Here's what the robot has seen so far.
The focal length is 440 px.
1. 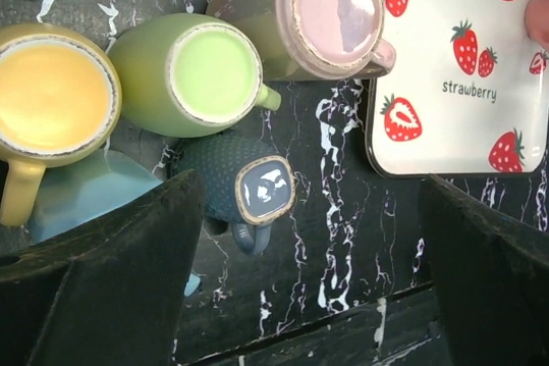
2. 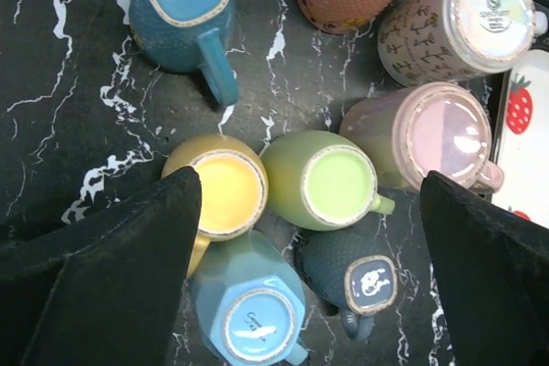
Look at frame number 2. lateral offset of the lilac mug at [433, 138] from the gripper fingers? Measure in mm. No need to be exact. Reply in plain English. I need to move sideways to line up with the lilac mug at [433, 138], and the move is 86 mm to the right.
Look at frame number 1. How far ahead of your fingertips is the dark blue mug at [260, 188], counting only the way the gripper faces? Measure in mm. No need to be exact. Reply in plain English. Ignoring sideways offset, the dark blue mug at [260, 188] is ahead of the fingertips along the approach axis by 65 mm.
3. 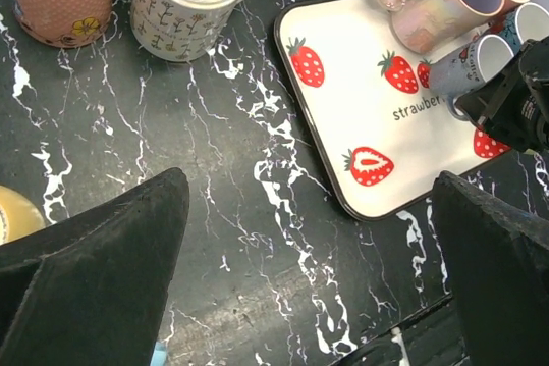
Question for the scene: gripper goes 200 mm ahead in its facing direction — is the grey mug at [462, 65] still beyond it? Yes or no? yes
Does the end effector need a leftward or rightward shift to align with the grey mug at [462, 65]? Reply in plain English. Relative to the end effector, the grey mug at [462, 65] falls on the right.
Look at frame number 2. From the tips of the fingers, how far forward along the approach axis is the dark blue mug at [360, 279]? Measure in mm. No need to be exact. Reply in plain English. Measured along the approach axis, the fingertips are short of the dark blue mug at [360, 279] by 38 mm.
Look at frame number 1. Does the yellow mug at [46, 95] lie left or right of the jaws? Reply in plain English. Relative to the gripper, the yellow mug at [46, 95] is on the left.
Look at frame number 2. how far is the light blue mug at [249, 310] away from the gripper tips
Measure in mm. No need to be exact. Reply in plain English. The light blue mug at [249, 310] lies roughly 168 mm from the fingertips.
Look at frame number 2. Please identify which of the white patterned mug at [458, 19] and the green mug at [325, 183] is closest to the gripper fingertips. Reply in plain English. Between the green mug at [325, 183] and the white patterned mug at [458, 19], the end-of-arm tool is nearest to the green mug.
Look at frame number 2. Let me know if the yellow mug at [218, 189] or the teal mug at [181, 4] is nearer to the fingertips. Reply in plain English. Measured against the yellow mug at [218, 189] and the teal mug at [181, 4], the gripper tips sit closer to the yellow mug.
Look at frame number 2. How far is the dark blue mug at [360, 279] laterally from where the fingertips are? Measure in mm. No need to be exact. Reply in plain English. Lining my fingers up with the dark blue mug at [360, 279] takes a sideways move of 35 mm to the right.
